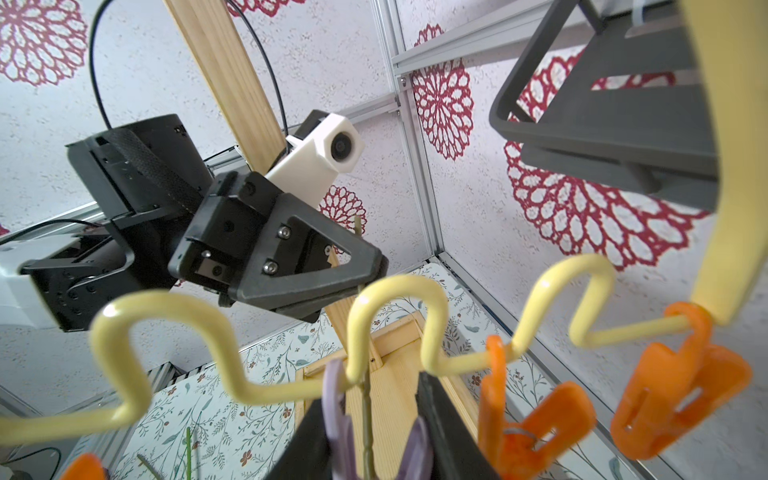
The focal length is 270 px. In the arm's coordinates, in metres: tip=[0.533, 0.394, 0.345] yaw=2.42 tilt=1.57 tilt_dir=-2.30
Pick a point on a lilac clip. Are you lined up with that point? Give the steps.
Lilac clip: at (340, 434)
Spot straight below the gripper: below the picture
Gap right in the picture ≈ -0.006 m
Gap up in the picture ≈ -0.023 m (as if seen from straight overhead; perspective puts the point's pixel above the landing spot)
Picture right, in the arm's axes = (cos(yaw), sin(yaw)) = (cos(2.42), sin(2.42)) = (-0.751, 0.661)
Picture up, in the arm's axes = (-sin(yaw), cos(yaw)) = (-0.661, -0.751)
Move = gap right * picture right + gap up * picture up = -0.006 * (-0.751, 0.661) + (-0.023) * (-0.661, -0.751) = (0.020, 0.013) m
Target = tip + move = (0.533, 0.394) + (0.020, 0.013) = (0.553, 0.407) m
Length of the move = sqrt(0.020^2 + 0.013^2) = 0.024 m
Lined up (within 0.02 m)? 0.024 >= 0.02, so no
